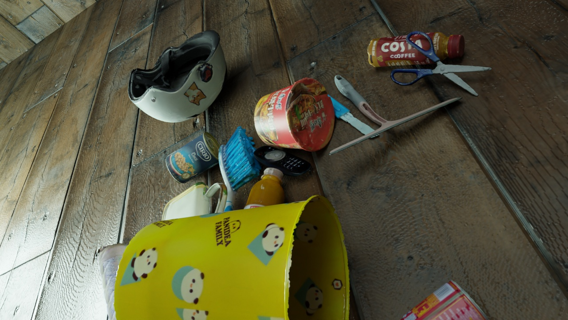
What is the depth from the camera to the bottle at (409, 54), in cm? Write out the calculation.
Edge pixels: (368, 54), (465, 44)
Real size across the line of sight: about 18.7 cm
Size in the image = sqrt((465 - 368)^2 + (54 - 44)^2) = 98 px
Focal length: about 410 px
Distance from the camera = focal length * real size / size in the image = 410 * 18.7 / 98 = 78.2 cm
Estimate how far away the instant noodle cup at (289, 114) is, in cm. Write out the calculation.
Edge pixels: (253, 115), (334, 115)
Real size across the line of sight: about 15.9 cm
Size in the image = 334 - 253 = 81 px
Distance from the camera = focal length * real size / size in the image = 410 * 15.9 / 81 = 80.5 cm
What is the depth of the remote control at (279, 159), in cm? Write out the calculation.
Edge pixels: (255, 150), (307, 172)
Real size across the line of sight: about 11.0 cm
Size in the image = sqrt((307 - 255)^2 + (172 - 150)^2) = 56 px
Distance from the camera = focal length * real size / size in the image = 410 * 11.0 / 56 = 80.5 cm
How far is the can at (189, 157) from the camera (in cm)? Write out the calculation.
Edge pixels: (170, 174), (218, 143)
Real size across the line of sight: about 12.9 cm
Size in the image = sqrt((218 - 170)^2 + (174 - 143)^2) = 57 px
Distance from the camera = focal length * real size / size in the image = 410 * 12.9 / 57 = 92.8 cm
